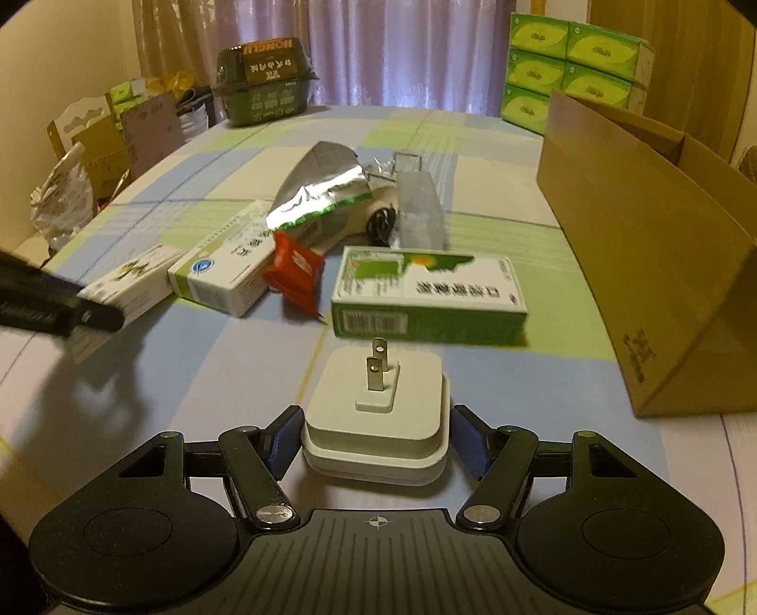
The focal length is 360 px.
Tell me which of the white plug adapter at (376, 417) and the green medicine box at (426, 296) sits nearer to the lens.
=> the white plug adapter
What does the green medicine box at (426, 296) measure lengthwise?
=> 11.5 cm
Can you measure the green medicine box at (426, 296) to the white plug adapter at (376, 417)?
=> 9.8 cm
